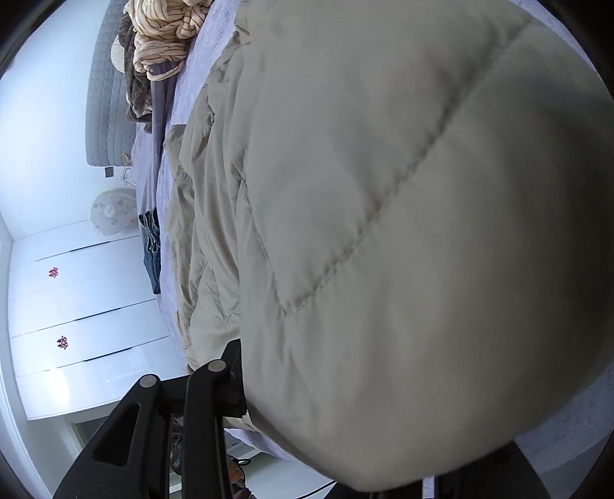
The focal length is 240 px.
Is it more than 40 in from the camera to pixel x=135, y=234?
Yep
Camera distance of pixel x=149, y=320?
Roughly 1724 mm
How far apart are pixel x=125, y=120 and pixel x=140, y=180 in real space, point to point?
Roughly 656 mm
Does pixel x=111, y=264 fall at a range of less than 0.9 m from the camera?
Nope
